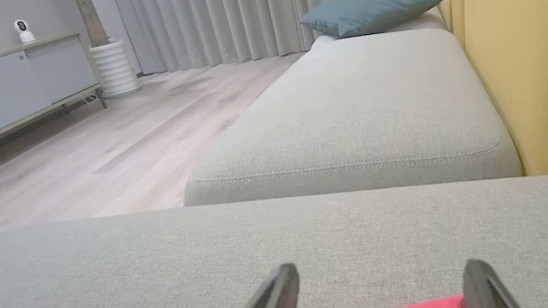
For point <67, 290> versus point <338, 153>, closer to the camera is point <67, 290>.
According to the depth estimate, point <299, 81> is one hundred six centimetres from the camera.
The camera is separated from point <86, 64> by three hundred twenty-three centimetres.
